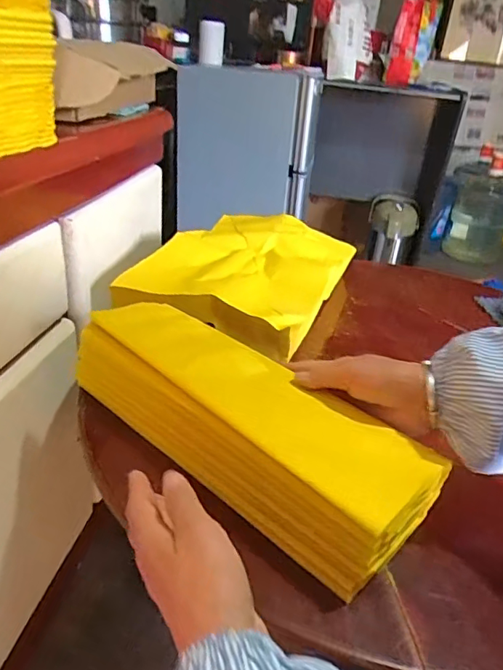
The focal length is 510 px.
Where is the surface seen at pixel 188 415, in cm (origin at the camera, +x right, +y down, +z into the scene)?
(-5.5, 7.0, 44.8)

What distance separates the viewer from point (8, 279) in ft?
1.77

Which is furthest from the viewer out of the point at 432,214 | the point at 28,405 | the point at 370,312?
the point at 432,214

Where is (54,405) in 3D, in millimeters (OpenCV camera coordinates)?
(-242, 87, 629)

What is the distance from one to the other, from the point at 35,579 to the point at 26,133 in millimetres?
554

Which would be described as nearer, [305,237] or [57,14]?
[305,237]

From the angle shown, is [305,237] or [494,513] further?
[305,237]

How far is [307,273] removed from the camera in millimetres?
756

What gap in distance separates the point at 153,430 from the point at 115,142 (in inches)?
20.12

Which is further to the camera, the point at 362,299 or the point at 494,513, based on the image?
the point at 362,299

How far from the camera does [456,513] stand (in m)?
0.48

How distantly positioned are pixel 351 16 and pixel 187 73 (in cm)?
67.4

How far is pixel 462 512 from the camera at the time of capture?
48.4 cm

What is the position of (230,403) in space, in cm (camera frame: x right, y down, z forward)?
(-1.7, 5.7, 42.8)

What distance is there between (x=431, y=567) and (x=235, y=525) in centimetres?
15.5

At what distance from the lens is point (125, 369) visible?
0.50 m

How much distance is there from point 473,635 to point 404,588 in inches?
2.02

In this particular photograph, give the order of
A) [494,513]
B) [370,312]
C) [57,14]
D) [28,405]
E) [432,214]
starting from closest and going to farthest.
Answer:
[494,513]
[28,405]
[370,312]
[57,14]
[432,214]

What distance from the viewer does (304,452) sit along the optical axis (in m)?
0.39

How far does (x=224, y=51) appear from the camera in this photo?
6.007ft

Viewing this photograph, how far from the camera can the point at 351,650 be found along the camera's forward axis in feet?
1.11

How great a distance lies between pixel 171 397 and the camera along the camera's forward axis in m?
0.46

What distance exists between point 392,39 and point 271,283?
6.046 ft
